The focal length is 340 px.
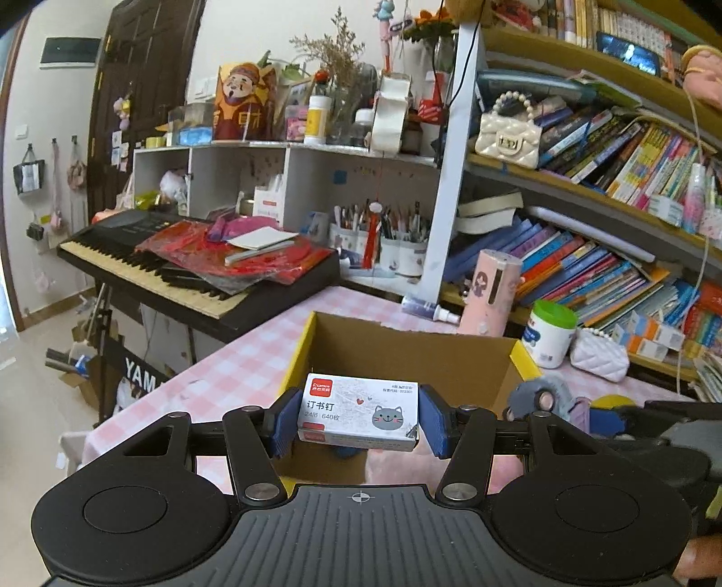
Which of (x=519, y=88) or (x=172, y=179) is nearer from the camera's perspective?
(x=519, y=88)

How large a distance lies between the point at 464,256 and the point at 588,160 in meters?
0.357

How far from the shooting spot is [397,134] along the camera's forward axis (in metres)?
0.552

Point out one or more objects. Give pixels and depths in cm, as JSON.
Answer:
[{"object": "white staple box", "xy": [359, 413], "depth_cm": 13.2}, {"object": "pink checked tablecloth", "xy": [253, 361], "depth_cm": 45.1}, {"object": "open cardboard box", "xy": [406, 357], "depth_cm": 37.1}, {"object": "keyboard piano", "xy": [120, 259], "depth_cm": 70.2}]

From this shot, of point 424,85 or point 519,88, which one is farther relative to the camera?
point 424,85

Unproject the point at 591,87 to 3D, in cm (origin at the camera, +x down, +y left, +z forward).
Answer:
(-41.8, -42.5, 41.3)

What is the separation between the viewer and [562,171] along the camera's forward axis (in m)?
0.561

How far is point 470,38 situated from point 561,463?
703 millimetres

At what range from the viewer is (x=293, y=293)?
0.625 metres

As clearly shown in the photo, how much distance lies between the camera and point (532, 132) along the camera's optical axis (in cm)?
50.0

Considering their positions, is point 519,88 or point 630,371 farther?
point 630,371

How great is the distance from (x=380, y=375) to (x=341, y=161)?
0.793 m

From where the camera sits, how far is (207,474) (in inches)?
10.68

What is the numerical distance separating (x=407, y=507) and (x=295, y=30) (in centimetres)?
126.2

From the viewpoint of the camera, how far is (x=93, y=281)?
189.8 cm

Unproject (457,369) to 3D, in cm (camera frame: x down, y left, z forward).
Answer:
(6.6, -10.9, 37.4)

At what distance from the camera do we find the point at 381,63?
28.97 inches

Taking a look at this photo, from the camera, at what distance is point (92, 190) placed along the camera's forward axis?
164.6cm
